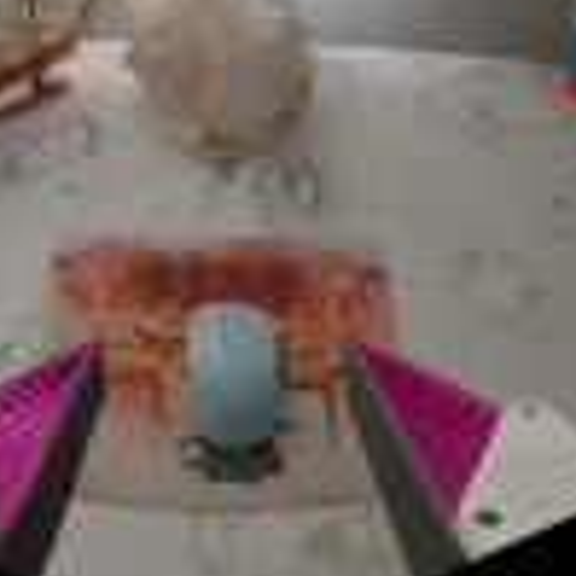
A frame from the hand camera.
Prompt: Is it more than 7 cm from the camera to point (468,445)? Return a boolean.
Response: true

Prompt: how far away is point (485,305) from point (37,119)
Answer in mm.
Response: 445 mm

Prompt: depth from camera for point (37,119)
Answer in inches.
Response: 17.0 in

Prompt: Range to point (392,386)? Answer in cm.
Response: 13.6 cm

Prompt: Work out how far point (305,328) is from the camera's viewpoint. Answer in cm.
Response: 37.7 cm

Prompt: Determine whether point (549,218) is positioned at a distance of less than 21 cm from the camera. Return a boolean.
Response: false

